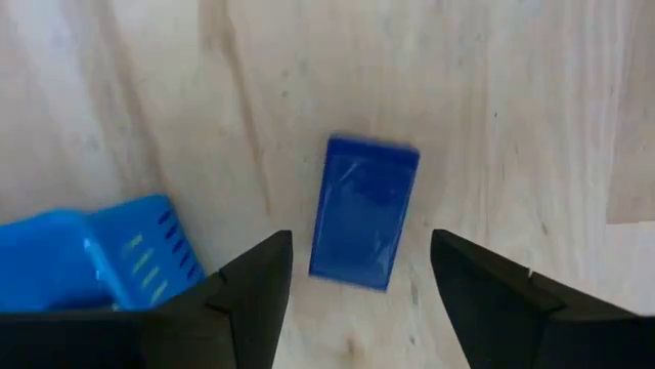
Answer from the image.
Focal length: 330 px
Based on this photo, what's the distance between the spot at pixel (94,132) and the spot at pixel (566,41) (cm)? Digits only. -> 19.5
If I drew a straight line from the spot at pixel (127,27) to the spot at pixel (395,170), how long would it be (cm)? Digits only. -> 12.1
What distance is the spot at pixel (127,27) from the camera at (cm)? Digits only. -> 13.2
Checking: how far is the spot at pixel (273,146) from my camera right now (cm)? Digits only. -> 14.1
